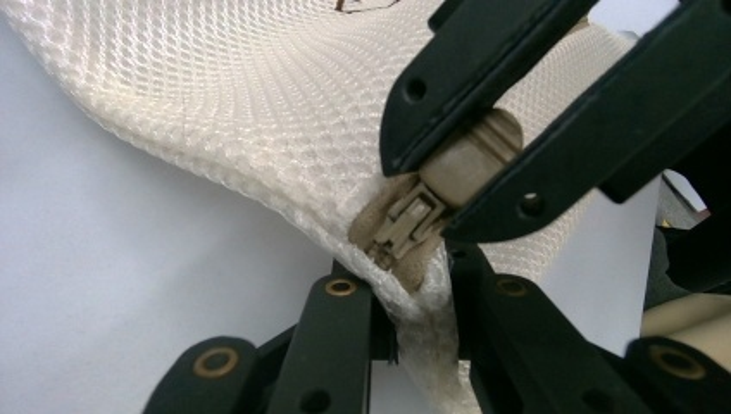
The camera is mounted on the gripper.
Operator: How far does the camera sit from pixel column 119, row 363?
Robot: approximately 8.0 cm
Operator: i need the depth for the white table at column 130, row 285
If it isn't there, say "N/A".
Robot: approximately 8.8 cm
